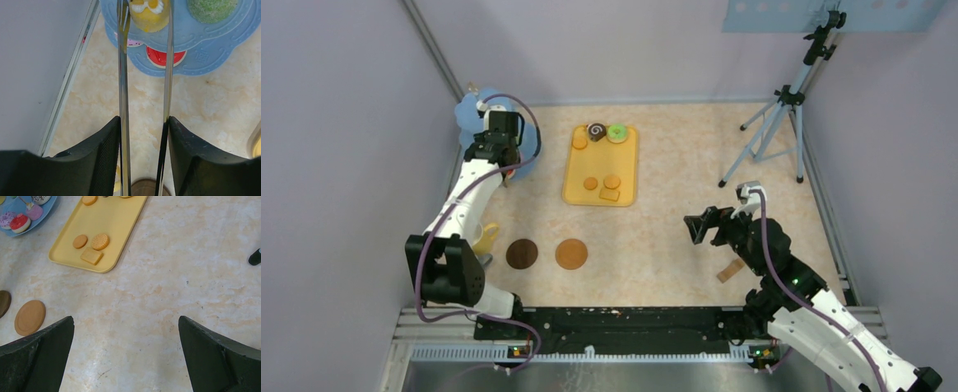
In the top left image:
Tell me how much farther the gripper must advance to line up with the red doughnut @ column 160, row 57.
14.7 centimetres
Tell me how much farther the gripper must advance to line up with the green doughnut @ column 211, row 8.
10.5 centimetres
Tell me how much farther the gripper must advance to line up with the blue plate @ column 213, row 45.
16.9 centimetres
